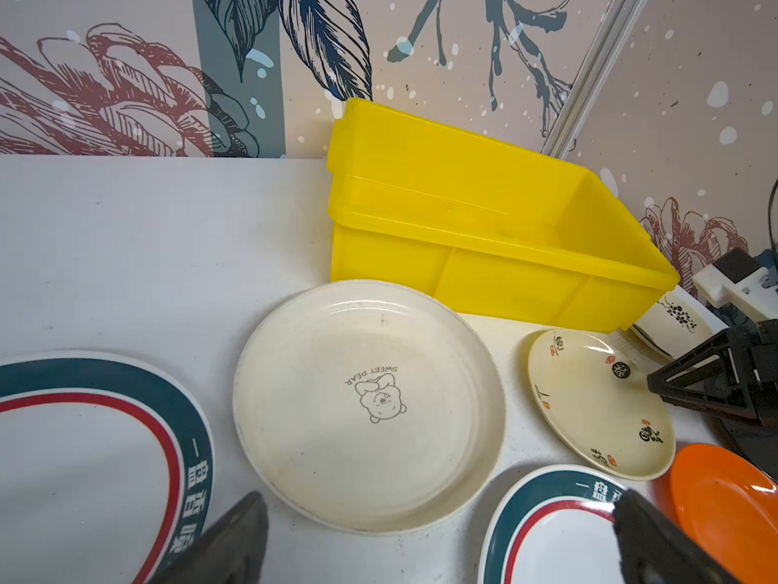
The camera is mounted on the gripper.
Question: Scanning this image left to right, as in English, would you reach the teal-rimmed plate at (x=551, y=573) after or before the centre?
Answer: after

Question: To centre the teal-rimmed plate at (x=551, y=573) by trimming the frame, which side should I trim, left or right?
Answer: left

